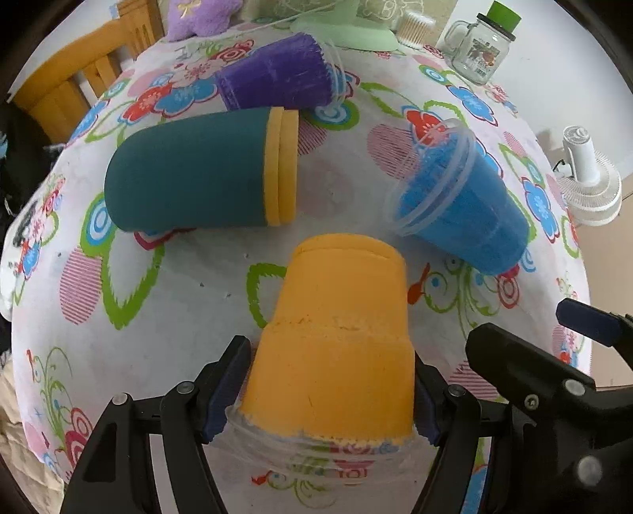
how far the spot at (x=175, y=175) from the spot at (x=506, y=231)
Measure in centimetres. ~16.9 cm.
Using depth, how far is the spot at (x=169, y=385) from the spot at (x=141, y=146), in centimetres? ~13.1 cm.
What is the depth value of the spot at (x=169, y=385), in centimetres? ~10.9 cm.
